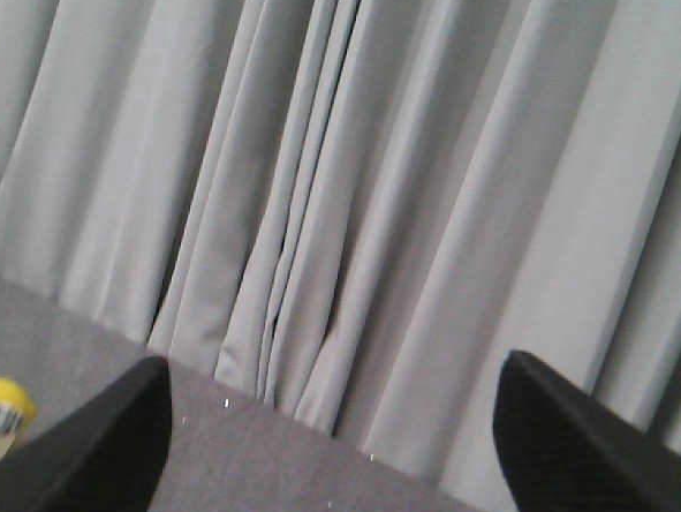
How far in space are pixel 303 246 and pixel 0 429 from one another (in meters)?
0.401

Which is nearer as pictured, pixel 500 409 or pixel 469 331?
pixel 500 409

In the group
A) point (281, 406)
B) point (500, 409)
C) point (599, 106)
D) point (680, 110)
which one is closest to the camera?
point (500, 409)

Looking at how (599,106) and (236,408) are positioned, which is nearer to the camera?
(599,106)

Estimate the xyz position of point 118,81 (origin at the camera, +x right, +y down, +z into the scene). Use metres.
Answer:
(-0.355, -0.279, 0.900)

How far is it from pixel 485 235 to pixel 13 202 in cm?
76.0

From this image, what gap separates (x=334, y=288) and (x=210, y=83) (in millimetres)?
356

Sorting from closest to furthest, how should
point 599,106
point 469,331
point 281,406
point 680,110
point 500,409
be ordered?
point 500,409, point 680,110, point 599,106, point 469,331, point 281,406

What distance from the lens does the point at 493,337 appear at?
2.407 feet

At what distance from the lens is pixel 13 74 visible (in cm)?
92.5

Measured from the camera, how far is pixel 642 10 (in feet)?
2.092

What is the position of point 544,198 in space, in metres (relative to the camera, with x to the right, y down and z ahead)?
(0.253, -0.071, 0.701)

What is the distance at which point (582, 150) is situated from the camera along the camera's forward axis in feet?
2.217

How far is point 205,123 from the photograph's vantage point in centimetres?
85.0

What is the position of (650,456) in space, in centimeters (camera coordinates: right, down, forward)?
(4.1, 2.7, 7.6)

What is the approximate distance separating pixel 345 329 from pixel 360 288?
6.0 centimetres

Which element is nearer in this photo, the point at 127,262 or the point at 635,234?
the point at 635,234

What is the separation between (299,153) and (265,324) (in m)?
0.245

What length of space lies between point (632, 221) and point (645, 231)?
18mm

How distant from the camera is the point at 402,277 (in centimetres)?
76.2

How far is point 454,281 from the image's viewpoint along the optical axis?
716 millimetres

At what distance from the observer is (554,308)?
0.691 metres

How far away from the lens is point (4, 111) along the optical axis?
93.5 centimetres
